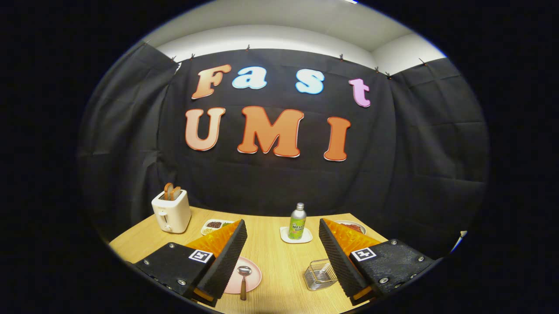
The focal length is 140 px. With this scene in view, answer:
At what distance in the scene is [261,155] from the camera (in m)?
0.82

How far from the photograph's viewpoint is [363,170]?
859 millimetres

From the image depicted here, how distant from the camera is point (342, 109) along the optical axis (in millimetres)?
822

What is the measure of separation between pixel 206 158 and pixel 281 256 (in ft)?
2.50

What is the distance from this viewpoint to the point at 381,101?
32.52 inches

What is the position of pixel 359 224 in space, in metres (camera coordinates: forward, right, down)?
(0.579, 0.385, 0.357)

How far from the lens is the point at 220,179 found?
833mm

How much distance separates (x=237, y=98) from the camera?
0.79 m

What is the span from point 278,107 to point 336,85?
46.0cm

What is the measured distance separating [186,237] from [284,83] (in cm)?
108.8

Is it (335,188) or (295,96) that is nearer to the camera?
(295,96)

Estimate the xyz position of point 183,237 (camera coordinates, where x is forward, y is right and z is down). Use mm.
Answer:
(393, -401, 347)

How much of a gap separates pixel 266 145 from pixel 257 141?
0.213 ft

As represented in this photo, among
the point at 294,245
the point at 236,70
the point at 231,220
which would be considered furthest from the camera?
the point at 236,70

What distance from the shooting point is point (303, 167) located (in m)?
0.84

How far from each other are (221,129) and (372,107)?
1074mm

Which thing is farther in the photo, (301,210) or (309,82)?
(309,82)

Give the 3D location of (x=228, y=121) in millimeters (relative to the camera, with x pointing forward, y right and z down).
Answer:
(796, -330, -290)

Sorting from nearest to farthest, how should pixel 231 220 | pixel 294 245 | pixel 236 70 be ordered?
pixel 294 245 → pixel 231 220 → pixel 236 70

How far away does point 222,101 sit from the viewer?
30.80 inches

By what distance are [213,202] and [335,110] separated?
1.06 metres

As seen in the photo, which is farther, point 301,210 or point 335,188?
point 335,188

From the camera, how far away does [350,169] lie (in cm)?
85.7
